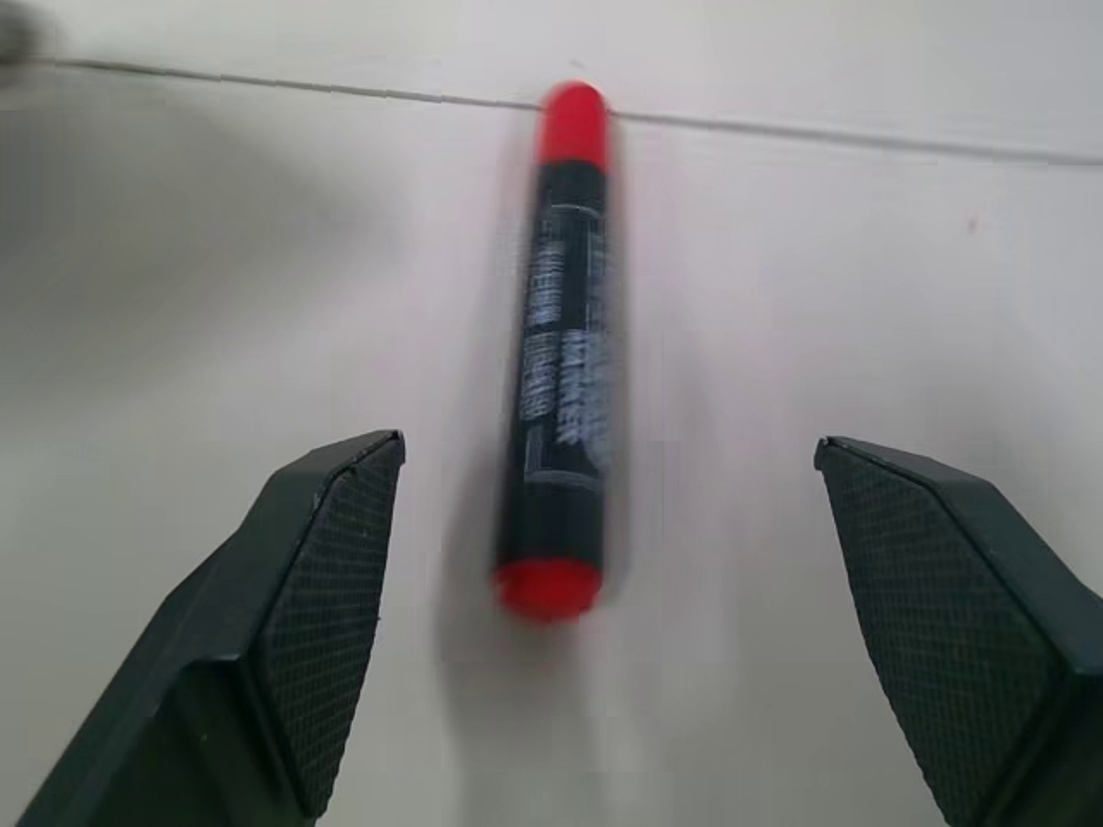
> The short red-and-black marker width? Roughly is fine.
It measures about 19 mm.
